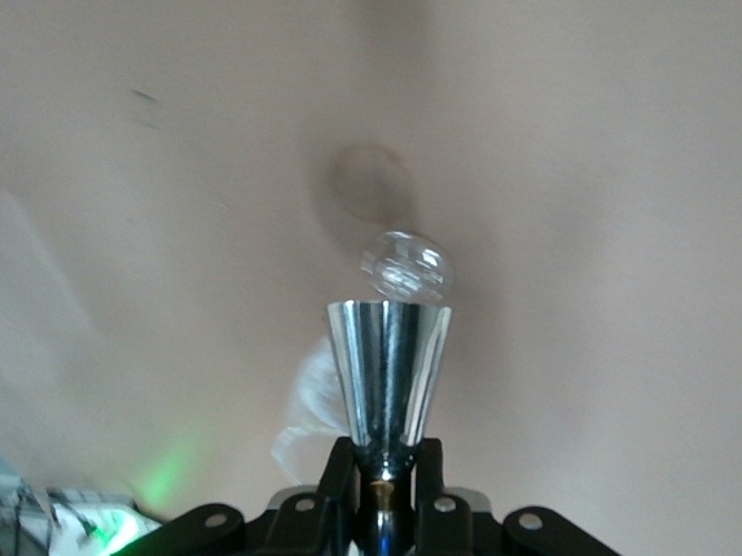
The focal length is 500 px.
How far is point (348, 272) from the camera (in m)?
0.429
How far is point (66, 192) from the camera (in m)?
0.434
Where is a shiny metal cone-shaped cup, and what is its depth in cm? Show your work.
Location: (386, 342)
Edges: (389, 301), (389, 478)
Span in the image = 478 - 301 = 177 px
Physical span: about 4.9 cm
Distance = focal length * physical span / span in the image = 500 * 4.9 / 177 = 13.8 cm
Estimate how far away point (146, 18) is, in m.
0.337
